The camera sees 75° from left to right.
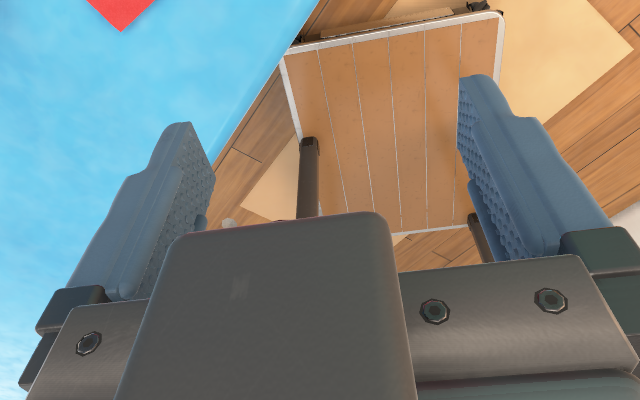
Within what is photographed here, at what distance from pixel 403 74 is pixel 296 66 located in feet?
0.933

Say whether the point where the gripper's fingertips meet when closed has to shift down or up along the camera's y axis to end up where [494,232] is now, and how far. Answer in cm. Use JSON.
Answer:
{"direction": "down", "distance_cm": 3.4}

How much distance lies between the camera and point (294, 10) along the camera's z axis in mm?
450

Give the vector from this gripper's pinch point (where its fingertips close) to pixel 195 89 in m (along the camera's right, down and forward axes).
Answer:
(-0.154, -0.110, 0.356)

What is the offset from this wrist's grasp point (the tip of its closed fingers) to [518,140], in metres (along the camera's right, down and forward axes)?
(0.049, 0.010, -0.047)

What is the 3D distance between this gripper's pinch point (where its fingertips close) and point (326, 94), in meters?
1.033

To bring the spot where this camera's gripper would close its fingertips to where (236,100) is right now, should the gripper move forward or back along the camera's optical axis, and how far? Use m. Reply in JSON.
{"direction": "forward", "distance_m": 0.366}

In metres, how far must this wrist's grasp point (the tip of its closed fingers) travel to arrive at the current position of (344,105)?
1.051

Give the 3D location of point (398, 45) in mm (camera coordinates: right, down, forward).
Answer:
(199, -391, 1063)

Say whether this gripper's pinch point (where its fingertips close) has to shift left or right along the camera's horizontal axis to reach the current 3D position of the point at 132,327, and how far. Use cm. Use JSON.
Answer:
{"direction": "left", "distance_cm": 3.6}

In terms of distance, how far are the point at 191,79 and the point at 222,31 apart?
0.073 m

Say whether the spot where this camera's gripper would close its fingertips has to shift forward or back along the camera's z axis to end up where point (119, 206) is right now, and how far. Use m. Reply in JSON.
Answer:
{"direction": "back", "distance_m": 0.035}

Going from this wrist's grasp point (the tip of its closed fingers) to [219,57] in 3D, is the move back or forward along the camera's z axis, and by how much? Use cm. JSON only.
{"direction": "forward", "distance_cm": 32.9}

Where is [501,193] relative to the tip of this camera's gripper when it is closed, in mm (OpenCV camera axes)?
(42, 24, -55)

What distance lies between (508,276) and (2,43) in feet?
1.945

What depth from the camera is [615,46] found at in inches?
47.33

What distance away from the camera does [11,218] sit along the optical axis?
662 mm

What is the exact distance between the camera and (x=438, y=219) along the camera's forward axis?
4.859 feet

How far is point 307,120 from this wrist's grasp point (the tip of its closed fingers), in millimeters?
1074

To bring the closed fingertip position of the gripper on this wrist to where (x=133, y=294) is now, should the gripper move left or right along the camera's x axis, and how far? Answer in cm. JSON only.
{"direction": "left", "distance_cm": 4.7}
